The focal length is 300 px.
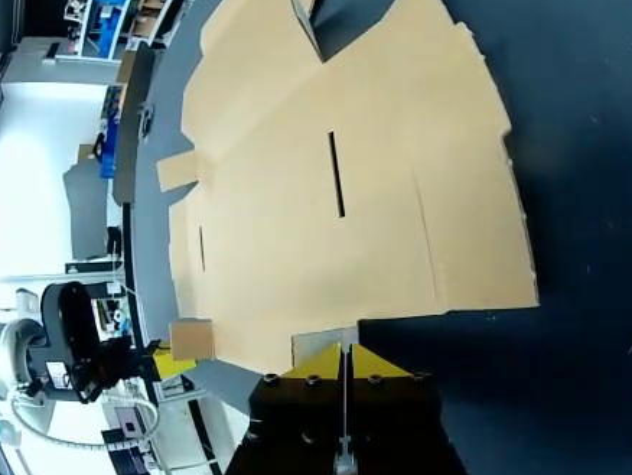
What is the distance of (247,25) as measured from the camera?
0.235 m

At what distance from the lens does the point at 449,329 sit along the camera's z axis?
4.03 inches

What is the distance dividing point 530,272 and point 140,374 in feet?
0.980

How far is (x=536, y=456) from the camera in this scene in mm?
69

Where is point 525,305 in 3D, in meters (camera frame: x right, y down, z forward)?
(0.064, 0.021, 0.076)

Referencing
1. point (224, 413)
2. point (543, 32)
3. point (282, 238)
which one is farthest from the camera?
point (224, 413)

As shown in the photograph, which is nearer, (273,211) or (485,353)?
(485,353)

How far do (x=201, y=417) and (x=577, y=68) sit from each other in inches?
155.10

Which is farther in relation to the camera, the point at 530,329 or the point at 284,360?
the point at 284,360

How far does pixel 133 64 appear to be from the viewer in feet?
5.374

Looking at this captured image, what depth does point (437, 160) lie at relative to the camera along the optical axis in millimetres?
103

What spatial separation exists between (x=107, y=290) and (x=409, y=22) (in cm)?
154.1

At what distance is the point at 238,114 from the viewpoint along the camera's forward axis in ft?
0.752

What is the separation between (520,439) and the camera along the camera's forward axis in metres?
0.075

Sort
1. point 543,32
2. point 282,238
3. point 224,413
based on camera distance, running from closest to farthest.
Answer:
point 543,32 < point 282,238 < point 224,413

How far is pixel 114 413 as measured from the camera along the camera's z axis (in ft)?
7.339

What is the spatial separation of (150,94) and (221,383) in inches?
29.97

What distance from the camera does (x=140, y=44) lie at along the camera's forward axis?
5.522 feet

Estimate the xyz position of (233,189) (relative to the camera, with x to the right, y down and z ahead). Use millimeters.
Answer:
(-66, -37, 232)

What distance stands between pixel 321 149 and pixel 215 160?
144 millimetres

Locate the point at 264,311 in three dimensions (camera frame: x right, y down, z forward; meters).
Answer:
(-0.035, 0.049, 0.198)
